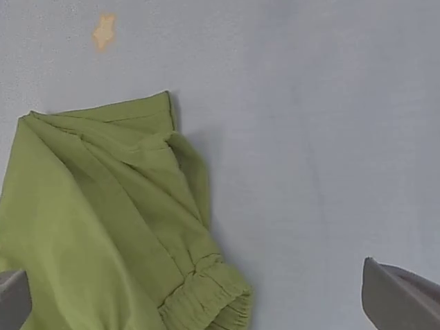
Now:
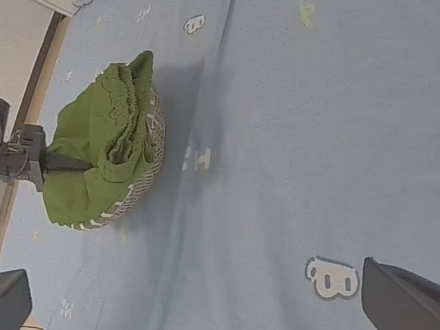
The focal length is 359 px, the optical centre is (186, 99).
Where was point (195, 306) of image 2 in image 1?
out of view
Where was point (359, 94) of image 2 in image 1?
[44, 48]
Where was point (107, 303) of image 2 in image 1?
out of view
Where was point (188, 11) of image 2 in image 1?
out of view
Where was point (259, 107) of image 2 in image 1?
[3, 68]
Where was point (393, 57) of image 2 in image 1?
[63, 13]
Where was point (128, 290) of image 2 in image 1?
out of view
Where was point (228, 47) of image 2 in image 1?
out of view
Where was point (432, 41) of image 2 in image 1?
out of view
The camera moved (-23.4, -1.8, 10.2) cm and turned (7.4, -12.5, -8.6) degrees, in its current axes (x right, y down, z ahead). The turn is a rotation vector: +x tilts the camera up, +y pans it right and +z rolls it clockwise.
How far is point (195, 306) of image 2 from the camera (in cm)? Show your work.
In image 1: out of view, so can't triangulate
Estimated depth ≈ 38.3 cm
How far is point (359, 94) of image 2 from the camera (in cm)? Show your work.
In image 1: (44, 48)
Lens distortion: too large to triangulate
Estimated depth ≈ 32.7 cm
